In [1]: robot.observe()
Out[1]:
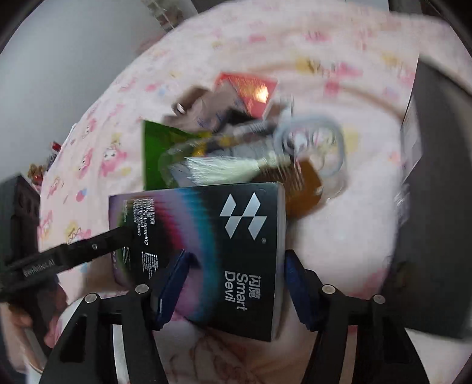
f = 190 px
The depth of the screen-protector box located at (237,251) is 0.10 meters.
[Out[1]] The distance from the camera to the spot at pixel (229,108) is 0.18 meters.
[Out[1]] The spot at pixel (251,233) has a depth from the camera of 0.10 meters.
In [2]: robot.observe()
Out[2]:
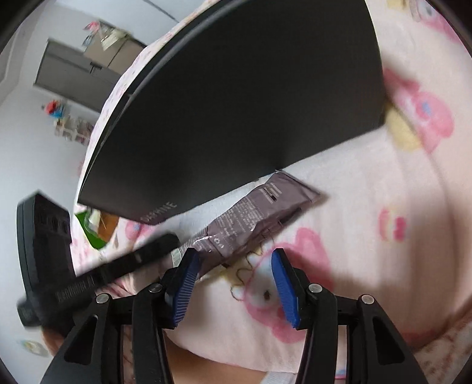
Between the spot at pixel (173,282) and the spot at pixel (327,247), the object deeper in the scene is the spot at pixel (327,247).
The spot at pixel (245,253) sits 0.14 meters from the camera.
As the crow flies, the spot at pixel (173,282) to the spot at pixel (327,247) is 0.10 meters.
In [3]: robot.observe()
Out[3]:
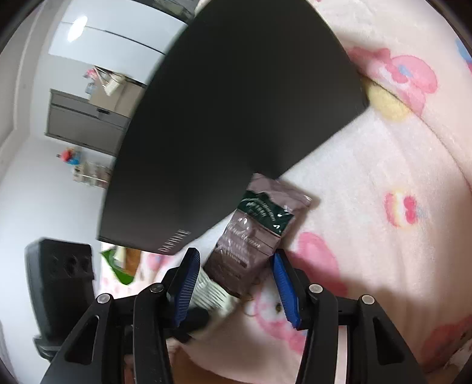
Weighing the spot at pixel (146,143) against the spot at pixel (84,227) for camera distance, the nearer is the spot at pixel (146,143).
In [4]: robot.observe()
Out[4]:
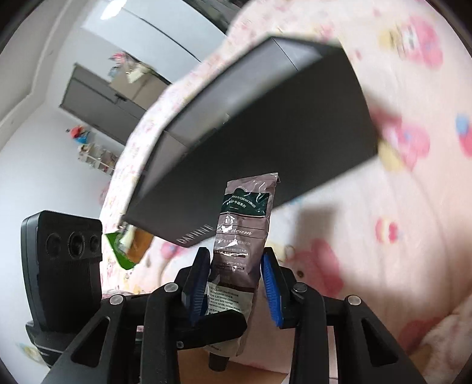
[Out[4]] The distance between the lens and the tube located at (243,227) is 0.12 meters.
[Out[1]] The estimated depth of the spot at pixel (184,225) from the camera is 0.12 meters.
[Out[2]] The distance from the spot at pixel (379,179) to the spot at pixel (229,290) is 0.15 meters.
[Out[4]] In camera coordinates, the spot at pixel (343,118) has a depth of 0.12 meters.
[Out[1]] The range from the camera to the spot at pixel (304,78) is 0.22 meters.
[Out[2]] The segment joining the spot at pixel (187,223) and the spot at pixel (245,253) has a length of 0.08 meters.
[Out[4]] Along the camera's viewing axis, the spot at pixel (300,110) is 0.12 meters out.
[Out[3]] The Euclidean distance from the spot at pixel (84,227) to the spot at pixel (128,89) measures 1.75 meters.
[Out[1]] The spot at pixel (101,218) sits 0.22 meters from the camera.
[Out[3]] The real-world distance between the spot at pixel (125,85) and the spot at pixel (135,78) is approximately 0.17 meters.
